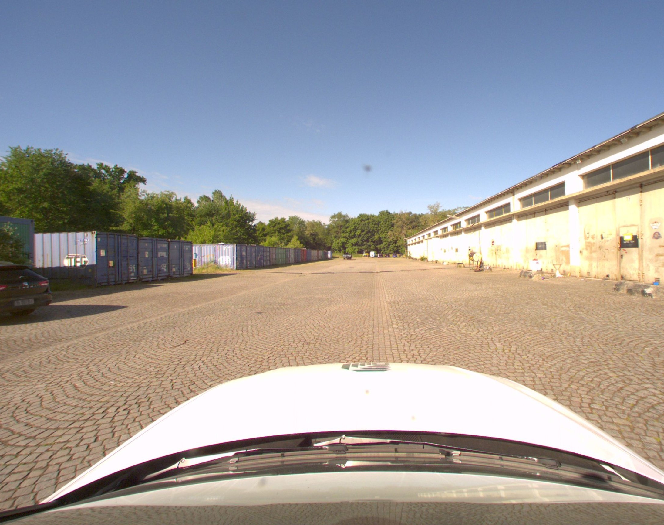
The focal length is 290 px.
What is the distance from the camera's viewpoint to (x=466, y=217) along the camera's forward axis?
29420 mm

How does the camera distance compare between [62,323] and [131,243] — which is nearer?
[62,323]

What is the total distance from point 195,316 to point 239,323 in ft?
5.92

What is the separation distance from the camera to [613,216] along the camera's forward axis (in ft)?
35.6

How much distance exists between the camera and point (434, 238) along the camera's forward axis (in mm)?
43078

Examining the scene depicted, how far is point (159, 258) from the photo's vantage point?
63.8ft

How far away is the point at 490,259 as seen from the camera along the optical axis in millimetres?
23799

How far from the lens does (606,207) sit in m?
11.2

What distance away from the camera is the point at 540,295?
8524 mm

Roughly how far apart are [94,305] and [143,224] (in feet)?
146

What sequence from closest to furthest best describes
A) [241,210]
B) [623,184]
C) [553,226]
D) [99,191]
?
[623,184]
[553,226]
[99,191]
[241,210]

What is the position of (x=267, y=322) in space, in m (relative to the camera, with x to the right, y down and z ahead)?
(-1.42, 1.33, 6.92)

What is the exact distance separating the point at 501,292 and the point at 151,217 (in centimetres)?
5352

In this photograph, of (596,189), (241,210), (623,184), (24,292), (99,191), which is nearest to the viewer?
(24,292)

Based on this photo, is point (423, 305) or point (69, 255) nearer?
point (423, 305)

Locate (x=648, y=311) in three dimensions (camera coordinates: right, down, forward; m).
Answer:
(6.99, 1.07, 5.83)

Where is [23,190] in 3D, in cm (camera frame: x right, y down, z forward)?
(-3099, -725, 3307)

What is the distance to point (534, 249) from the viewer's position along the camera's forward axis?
1696cm

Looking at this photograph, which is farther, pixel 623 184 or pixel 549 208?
pixel 549 208

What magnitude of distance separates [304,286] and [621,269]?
1364 centimetres

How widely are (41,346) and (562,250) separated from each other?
762 inches

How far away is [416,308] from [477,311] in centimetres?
165

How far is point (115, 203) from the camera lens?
40.4 m
